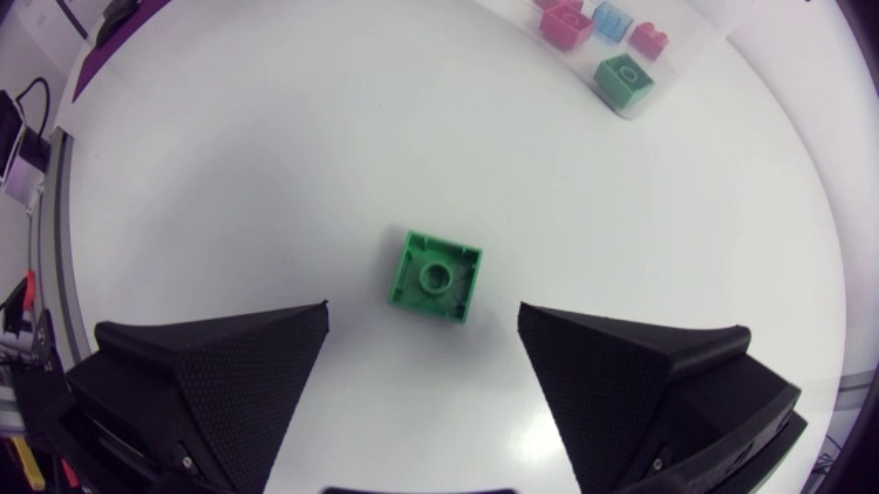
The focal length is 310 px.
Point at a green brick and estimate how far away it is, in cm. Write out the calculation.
Position in the image: (437, 268)
Opposite edges: (425, 313), (445, 240)
Span in pixels = √((445 − 425)² + (313 − 240)²) = 76 px
Physical span ≈ 3.2 cm
Depth = focal length × physical span / span in pixels = 310 × 3.2 / 76 = 13.1 cm
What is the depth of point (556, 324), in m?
0.079
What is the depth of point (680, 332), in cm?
4.8
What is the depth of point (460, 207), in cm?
15.6
